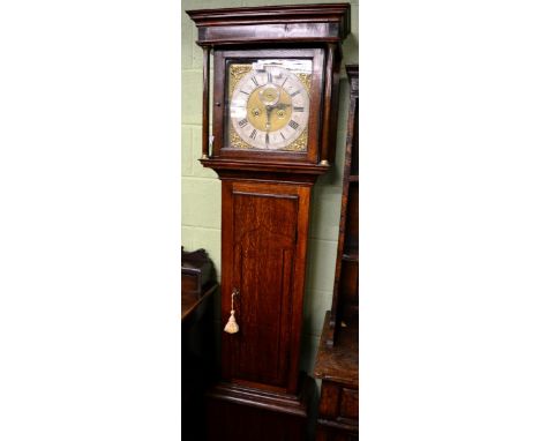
Can you tell how far the clock trunk is from the camera, in m? Answer: About 1.87 m.
If I set the key tassel beside the clock trunk, which one is bigger? Answer: The clock trunk.
Could you tell me the width of the clock dial near (270, 104), in m? Answer: About 0.28 m.
